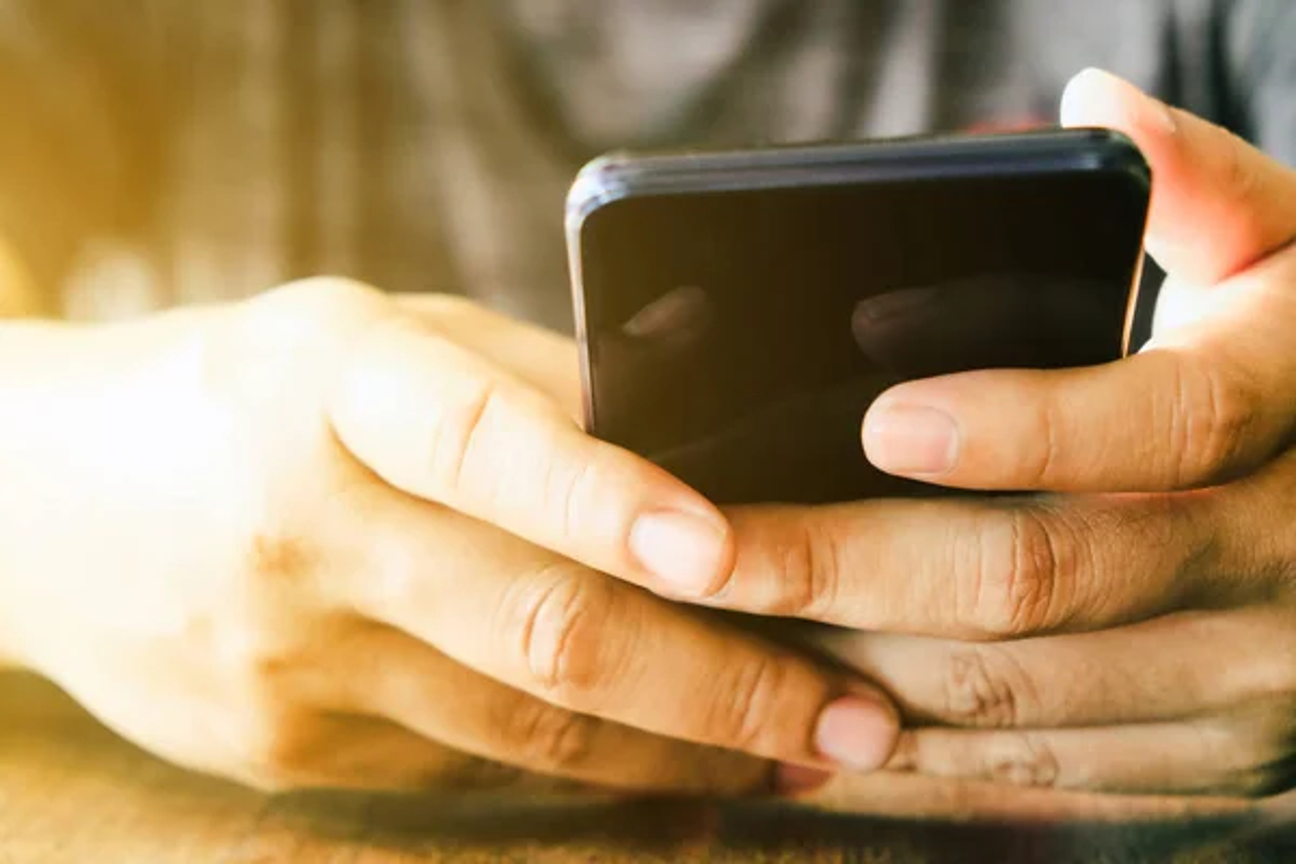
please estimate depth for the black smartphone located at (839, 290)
16.8 cm.

